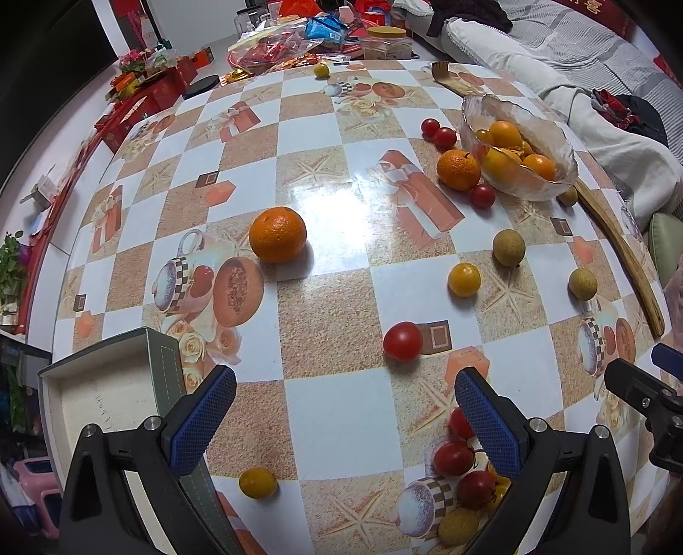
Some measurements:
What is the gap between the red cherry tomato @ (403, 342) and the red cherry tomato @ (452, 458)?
Roughly 5.5 centimetres
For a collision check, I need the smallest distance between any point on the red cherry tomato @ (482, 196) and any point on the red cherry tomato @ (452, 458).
Roughly 16.9 centimetres
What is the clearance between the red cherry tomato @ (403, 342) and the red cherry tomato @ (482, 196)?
Roughly 11.5 centimetres
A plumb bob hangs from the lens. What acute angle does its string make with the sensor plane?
Roughly 66°
